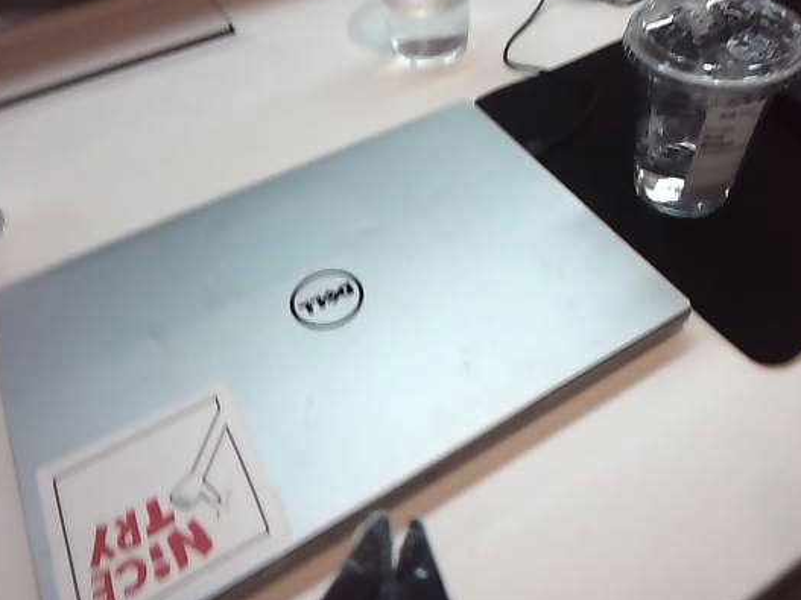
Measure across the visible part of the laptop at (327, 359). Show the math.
Real size ~ 32.3 cm
Endpoints: (19, 486), (618, 240)
Size in the image = sqrt((618 - 19)**2 + (486 - 240)**2) = 648 px
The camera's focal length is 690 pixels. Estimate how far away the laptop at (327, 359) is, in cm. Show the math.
Depth = focal length * real size / size in the image = 690 * 32.3 / 648 = 34.4 cm
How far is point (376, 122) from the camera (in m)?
0.515
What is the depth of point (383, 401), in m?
0.334
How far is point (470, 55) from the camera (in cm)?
56.9
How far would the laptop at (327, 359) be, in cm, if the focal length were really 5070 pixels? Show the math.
Depth = focal length * real size / size in the image = 5070 * 32.3 / 648 = 252.7 cm
